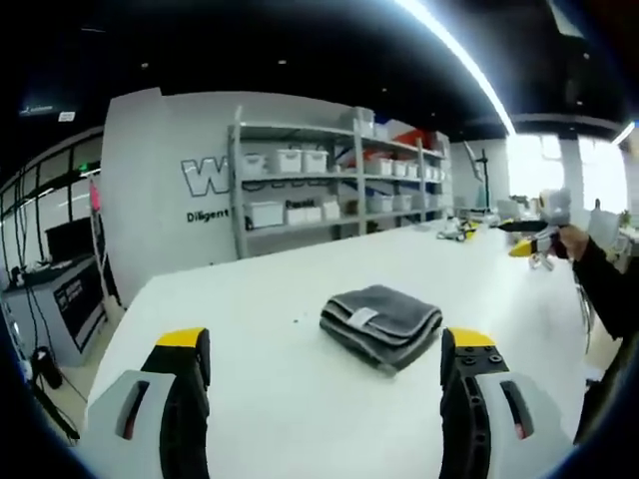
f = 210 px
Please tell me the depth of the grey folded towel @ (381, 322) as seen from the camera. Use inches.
Roughly 12.5 inches
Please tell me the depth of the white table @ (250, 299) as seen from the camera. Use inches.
Roughly 21.6 inches
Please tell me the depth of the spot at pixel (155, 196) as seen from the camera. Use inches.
Roughly 71.8 inches
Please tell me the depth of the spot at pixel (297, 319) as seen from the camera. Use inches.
Roughly 17.4 inches
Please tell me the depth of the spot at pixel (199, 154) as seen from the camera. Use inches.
Roughly 81.5 inches
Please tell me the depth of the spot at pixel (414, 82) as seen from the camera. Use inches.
Roughly 92.8 inches
